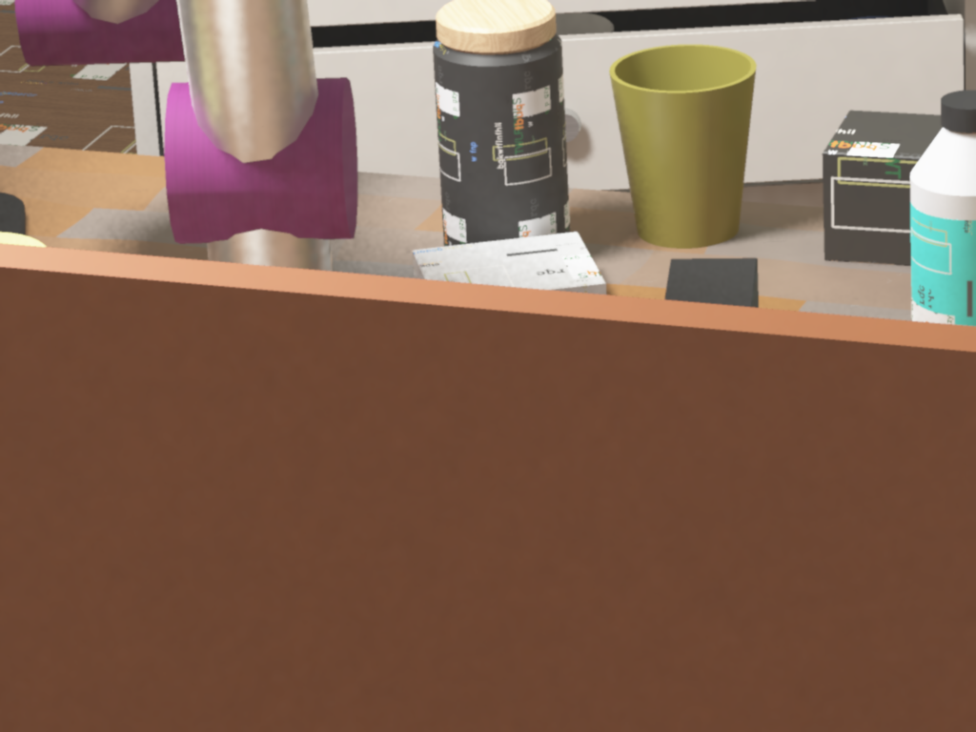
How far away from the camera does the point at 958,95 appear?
2197 mm

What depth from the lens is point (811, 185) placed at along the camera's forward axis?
3.467 meters

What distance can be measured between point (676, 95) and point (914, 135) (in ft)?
0.442

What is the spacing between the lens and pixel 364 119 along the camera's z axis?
3385 mm

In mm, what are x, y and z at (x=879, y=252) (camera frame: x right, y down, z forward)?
(217, -63, 2347)

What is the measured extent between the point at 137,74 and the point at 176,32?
1.168 m

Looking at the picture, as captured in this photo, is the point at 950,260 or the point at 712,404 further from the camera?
the point at 950,260

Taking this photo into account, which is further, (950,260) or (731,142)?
(731,142)

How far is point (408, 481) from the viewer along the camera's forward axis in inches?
55.48

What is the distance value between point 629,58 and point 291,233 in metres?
0.313

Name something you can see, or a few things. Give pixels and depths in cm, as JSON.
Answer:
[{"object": "cup", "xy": [684, 140], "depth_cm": 235.2}]

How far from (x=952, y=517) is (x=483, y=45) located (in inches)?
39.12

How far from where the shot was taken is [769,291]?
232.3 cm

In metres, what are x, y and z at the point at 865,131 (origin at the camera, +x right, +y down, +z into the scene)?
(0.210, -0.131, 2.361)

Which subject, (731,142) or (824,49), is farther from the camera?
(824,49)

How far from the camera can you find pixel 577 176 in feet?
11.180

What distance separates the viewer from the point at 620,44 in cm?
336.4

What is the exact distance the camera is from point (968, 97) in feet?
7.197
